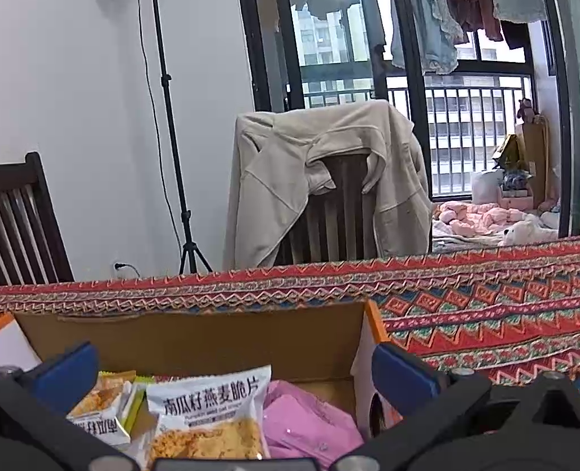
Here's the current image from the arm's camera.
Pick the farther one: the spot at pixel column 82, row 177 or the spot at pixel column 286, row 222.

The spot at pixel column 82, row 177 is more distant.

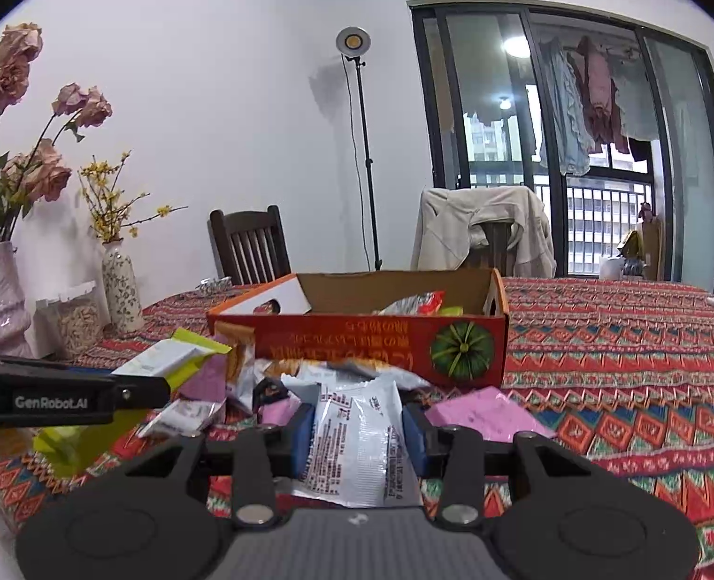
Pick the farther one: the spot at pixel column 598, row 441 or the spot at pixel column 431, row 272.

The spot at pixel column 431, row 272 is more distant.

